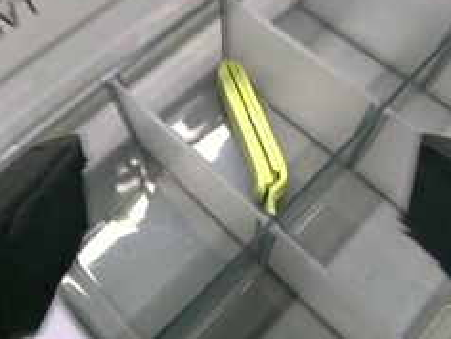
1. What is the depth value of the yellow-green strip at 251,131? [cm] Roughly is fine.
About 15cm
